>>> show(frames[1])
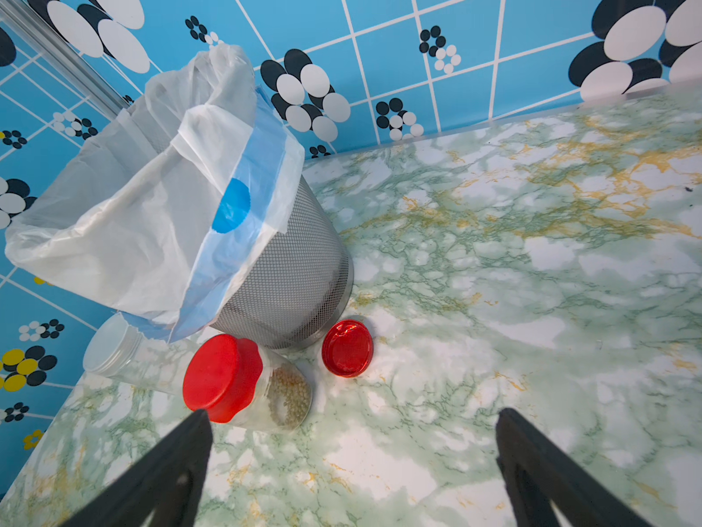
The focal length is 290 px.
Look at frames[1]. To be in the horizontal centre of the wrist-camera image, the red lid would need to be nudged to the right.
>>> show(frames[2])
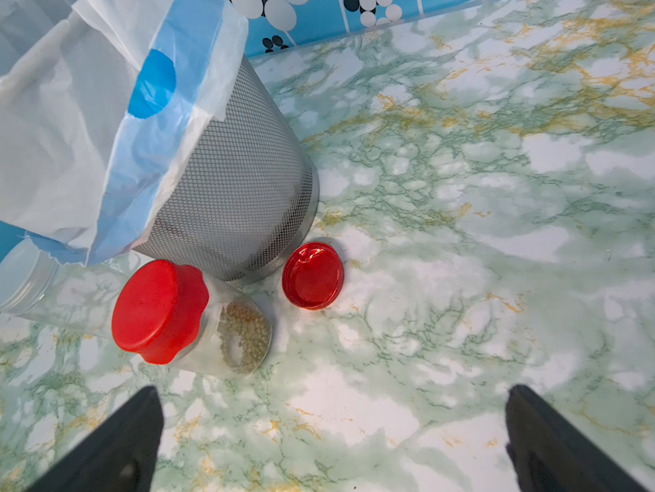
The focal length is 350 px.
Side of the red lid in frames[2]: left.
